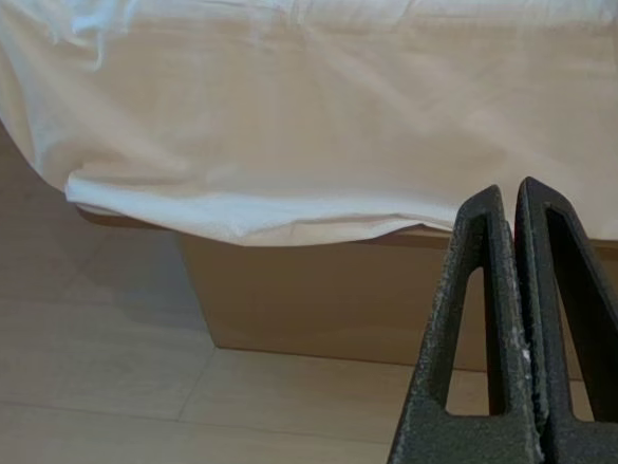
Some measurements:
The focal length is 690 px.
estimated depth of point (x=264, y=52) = 68.1 centimeters
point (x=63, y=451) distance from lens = 97.3 centimeters
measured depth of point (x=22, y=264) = 130.1 centimeters
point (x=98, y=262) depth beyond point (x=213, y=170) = 48.8 centimeters
